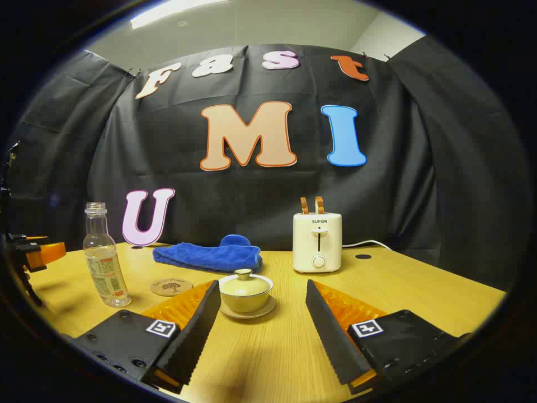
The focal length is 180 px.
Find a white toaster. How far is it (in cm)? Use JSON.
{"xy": [318, 241], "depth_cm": 42.2}
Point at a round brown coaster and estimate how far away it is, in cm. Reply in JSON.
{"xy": [171, 287], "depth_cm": 31.0}
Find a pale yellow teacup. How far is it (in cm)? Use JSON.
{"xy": [246, 293], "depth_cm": 22.2}
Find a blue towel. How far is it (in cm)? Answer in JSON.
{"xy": [210, 256], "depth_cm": 50.1}
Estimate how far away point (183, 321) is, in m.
0.074
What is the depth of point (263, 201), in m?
0.686
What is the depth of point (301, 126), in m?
0.631
